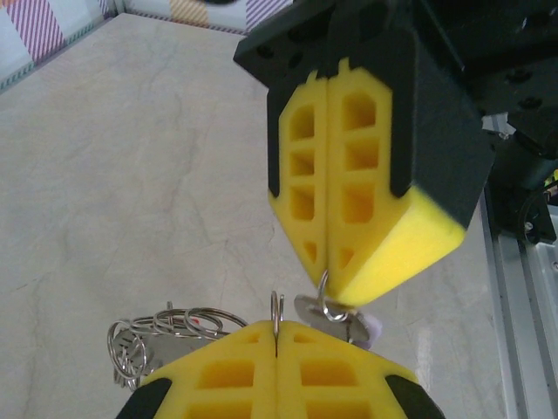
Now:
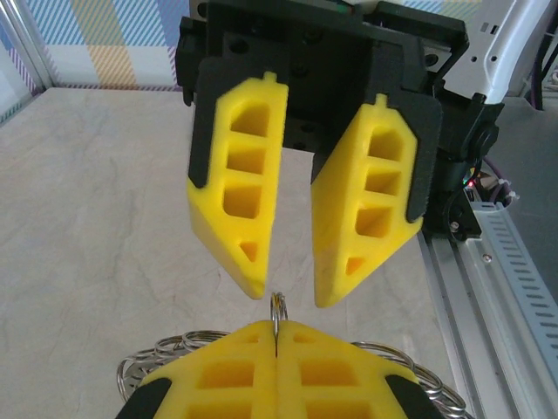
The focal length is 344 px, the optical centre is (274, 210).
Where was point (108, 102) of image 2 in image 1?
[178, 36]
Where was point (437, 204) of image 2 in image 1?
[511, 200]
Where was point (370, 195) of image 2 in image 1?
moved
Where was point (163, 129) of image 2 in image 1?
[230, 73]
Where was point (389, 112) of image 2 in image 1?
moved
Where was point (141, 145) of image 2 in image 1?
[207, 85]
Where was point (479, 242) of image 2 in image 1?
[551, 248]
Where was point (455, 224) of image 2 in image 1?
[529, 225]
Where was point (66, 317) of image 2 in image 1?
[122, 240]
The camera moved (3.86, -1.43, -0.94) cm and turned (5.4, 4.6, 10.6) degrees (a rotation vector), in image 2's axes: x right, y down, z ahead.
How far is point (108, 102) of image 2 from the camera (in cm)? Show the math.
Same point in image 1: (178, 36)
Lens distortion: small
Corrected for the turn = (178, 36) rotated by (-5.4, -4.6, -10.6) degrees = (125, 93)
Shift in x = 125 - 108 = 17 px
Pixels from centre = 125 - 274 = -149 px
Depth = (focal length * move right - pixels from centre * move ahead) / shift = (344 * 3.86 - (-149) * (-0.94)) / 17 = (1327.84 - 140.06) / 17 = 1187.78 / 17 = 69.9 cm
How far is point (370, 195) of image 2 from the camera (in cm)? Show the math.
Same point in image 1: it moved, so can't triangulate
Estimated depth: about 10.1 cm
